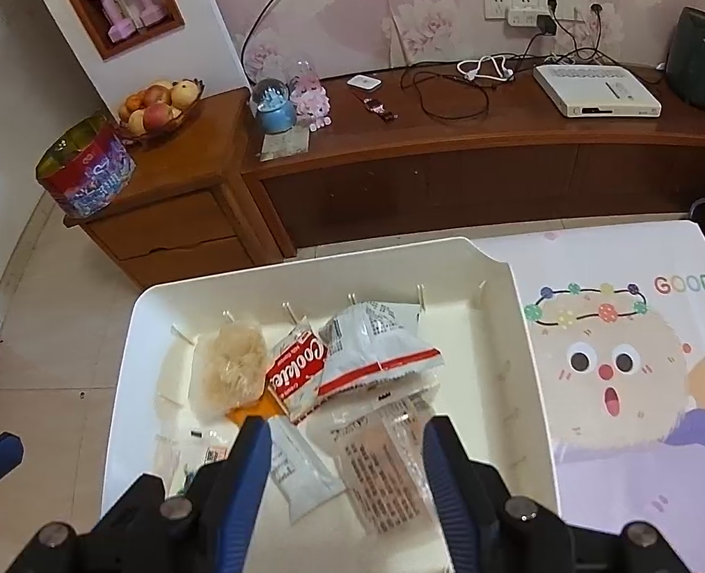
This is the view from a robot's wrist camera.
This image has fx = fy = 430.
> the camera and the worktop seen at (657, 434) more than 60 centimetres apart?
no
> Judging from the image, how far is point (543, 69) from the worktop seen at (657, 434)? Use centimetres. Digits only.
107.5
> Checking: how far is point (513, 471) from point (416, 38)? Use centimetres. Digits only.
118.9
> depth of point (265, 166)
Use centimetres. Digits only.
102.3
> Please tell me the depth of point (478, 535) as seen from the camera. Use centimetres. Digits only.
6.9
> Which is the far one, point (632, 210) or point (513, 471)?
point (632, 210)
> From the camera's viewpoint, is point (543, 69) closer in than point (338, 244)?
yes
